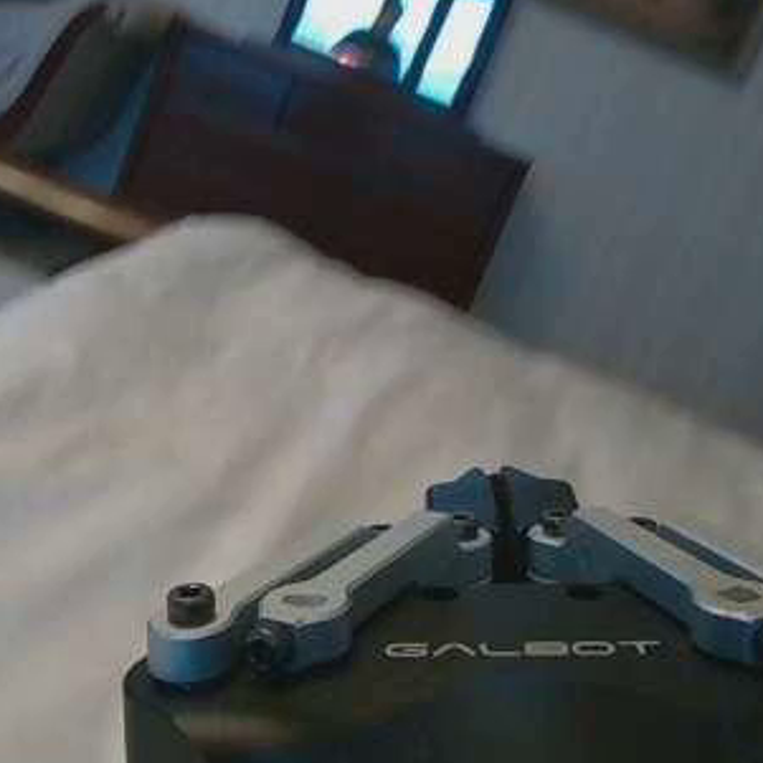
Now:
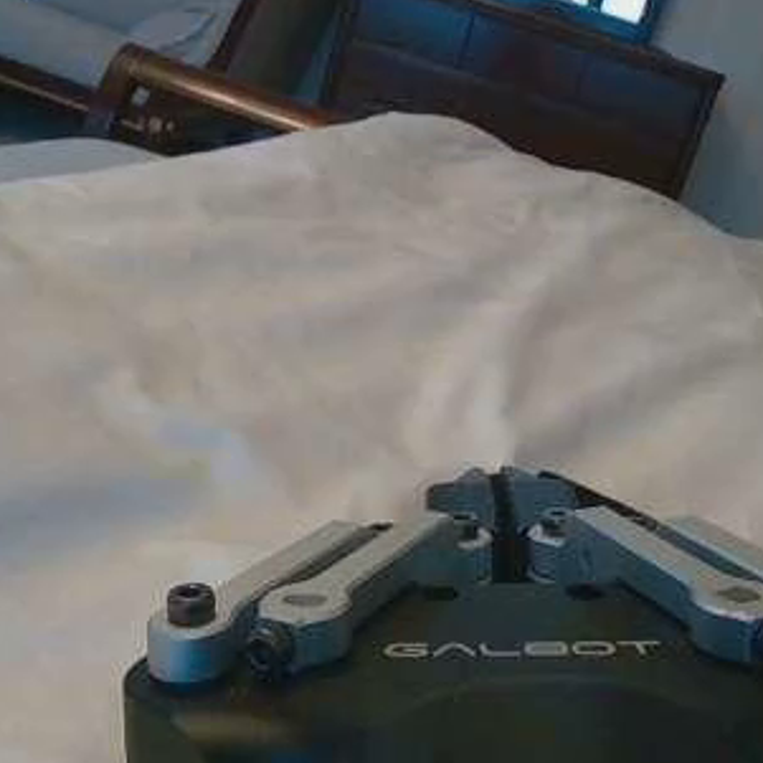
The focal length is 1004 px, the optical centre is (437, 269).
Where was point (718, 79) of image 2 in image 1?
[525, 164]
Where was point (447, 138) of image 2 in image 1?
[240, 252]
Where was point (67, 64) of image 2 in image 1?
out of view
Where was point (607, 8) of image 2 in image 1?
[426, 80]
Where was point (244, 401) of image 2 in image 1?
out of view
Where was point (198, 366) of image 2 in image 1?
out of view
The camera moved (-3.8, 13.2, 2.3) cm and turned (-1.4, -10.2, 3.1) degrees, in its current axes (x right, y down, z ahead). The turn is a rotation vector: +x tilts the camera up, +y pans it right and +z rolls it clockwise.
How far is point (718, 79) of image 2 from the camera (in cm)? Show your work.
Same point in image 1: (525, 164)
Lens distortion: small
Corrected for the turn = (525, 164) rotated by (1.4, 10.2, -3.1) degrees = (704, 126)
Parallax in y = 126 - 79 = 47 px
Pixels from centre = 126 - 269 = -143 px
Depth = (focal length * move down - pixels from centre * move ahead) / parallax = (1004 * 13.2 - (-143) * 2.3) / 47 = (13252.8 - (-328.9)) / 47 = 13581.7 / 47 = 289.0 cm
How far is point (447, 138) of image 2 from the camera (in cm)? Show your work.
Same point in image 1: (240, 252)
Lens distortion: small
Corrected for the turn = (240, 252) rotated by (1.4, 10.2, -3.1) degrees = (420, 234)
Parallax in y = 234 - 138 = 96 px
Pixels from centre = 234 - 269 = -35 px
Depth = (focal length * move down - pixels from centre * move ahead) / parallax = (1004 * 13.2 - (-35) * 2.3) / 96 = (13252.8 - (-80.5)) / 96 = 13333.3 / 96 = 138.9 cm
